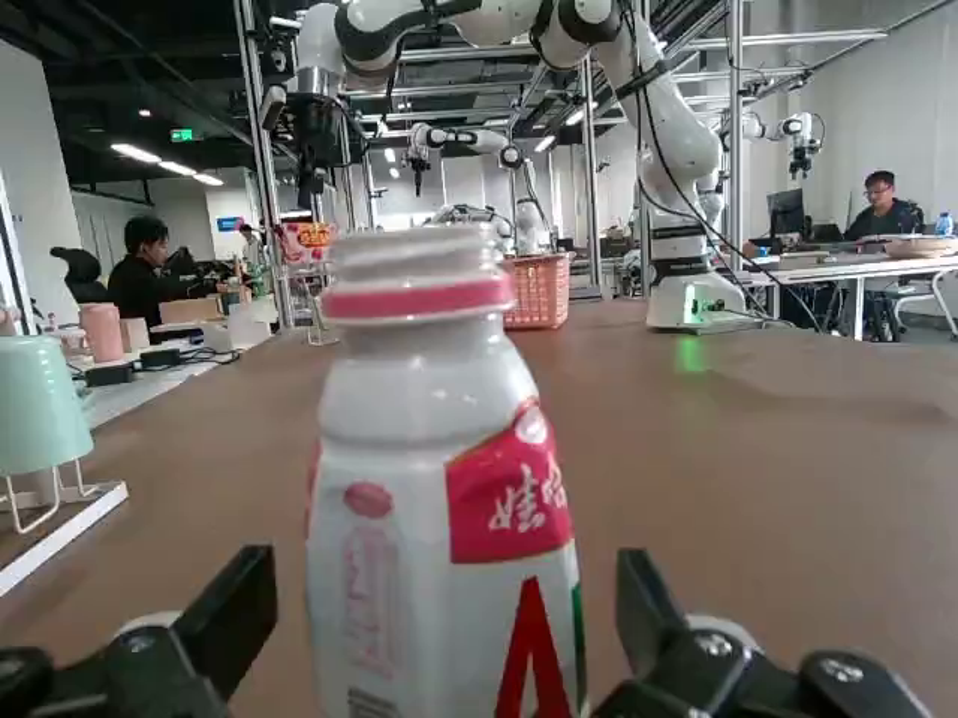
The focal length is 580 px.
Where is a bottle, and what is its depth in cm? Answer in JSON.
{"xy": [443, 569], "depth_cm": 11.8}
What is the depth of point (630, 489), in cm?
45.3
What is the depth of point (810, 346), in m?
0.921
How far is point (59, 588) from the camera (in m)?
0.373
